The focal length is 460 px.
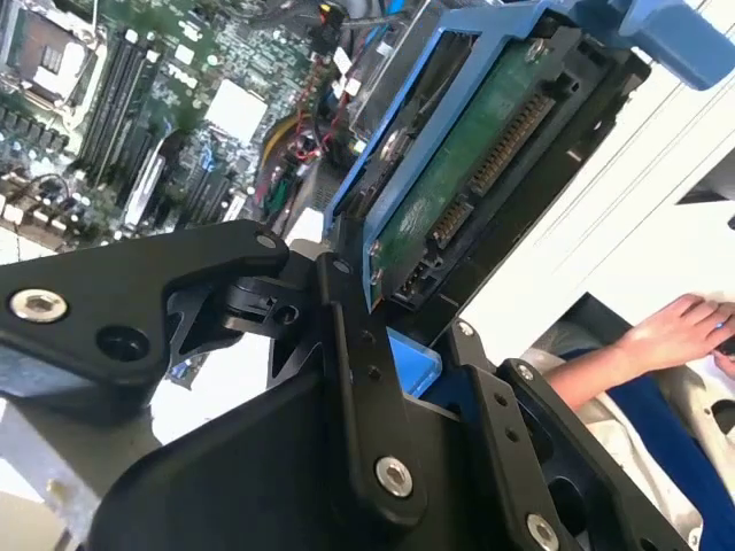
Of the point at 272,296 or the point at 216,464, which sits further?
the point at 272,296

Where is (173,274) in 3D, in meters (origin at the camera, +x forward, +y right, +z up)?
(0.083, -0.035, 0.000)

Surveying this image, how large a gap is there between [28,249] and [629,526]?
537 mm

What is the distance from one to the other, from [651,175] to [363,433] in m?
0.561

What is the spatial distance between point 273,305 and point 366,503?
5.7 cm

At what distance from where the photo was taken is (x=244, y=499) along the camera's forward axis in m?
0.060

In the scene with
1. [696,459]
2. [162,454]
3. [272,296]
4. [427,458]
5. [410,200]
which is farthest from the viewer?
[696,459]

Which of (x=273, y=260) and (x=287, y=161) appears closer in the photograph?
(x=273, y=260)

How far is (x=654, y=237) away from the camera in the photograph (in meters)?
0.607

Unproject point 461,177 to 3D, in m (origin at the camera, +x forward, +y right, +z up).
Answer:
(0.113, 0.024, 0.024)

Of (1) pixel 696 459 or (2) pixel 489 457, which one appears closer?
(2) pixel 489 457

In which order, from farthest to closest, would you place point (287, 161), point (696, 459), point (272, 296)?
point (696, 459), point (287, 161), point (272, 296)

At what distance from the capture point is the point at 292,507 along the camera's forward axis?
0.205 feet

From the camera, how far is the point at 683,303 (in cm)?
76.2

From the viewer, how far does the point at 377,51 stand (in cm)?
34.7

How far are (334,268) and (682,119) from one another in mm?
521

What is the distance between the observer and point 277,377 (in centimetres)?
10.8

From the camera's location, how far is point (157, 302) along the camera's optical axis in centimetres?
7.6

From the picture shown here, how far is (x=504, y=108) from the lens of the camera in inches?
4.23

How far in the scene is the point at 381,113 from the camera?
1.096 feet

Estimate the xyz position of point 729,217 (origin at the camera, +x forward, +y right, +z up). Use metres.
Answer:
(0.602, 0.488, 0.075)

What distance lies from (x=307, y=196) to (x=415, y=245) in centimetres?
25.6

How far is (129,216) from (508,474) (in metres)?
0.426
